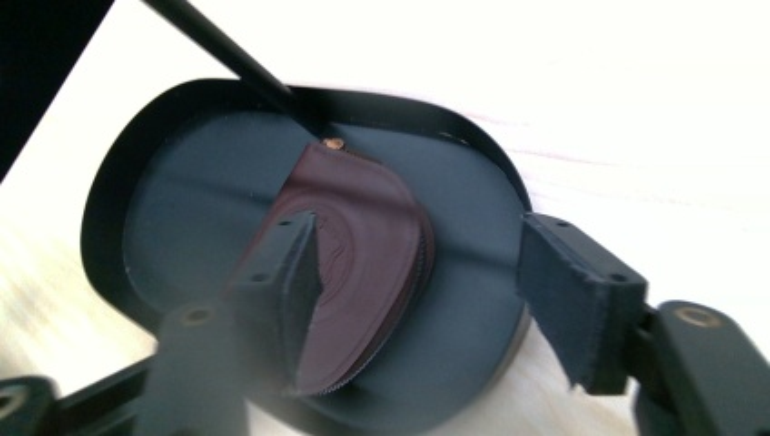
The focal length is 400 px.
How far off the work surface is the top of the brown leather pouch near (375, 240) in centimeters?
About 3.4 centimetres.

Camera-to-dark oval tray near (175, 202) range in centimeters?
About 27.7 centimetres.

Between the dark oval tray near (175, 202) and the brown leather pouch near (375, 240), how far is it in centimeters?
About 18.0 centimetres.

